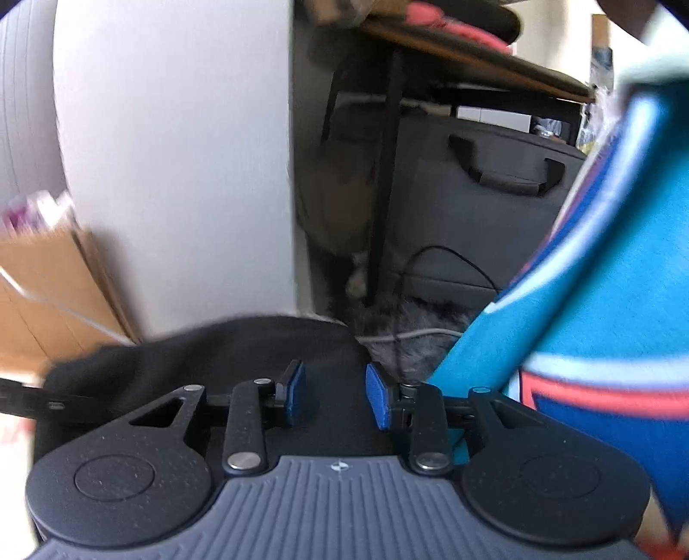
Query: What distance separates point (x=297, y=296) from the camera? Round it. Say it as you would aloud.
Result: Thirty-three centimetres
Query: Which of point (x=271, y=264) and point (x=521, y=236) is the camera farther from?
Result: Point (x=521, y=236)
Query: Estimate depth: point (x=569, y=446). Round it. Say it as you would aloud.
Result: Five centimetres
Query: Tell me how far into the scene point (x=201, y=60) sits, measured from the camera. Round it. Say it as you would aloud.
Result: Nineteen centimetres
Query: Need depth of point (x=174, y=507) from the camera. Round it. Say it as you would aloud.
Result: Four centimetres
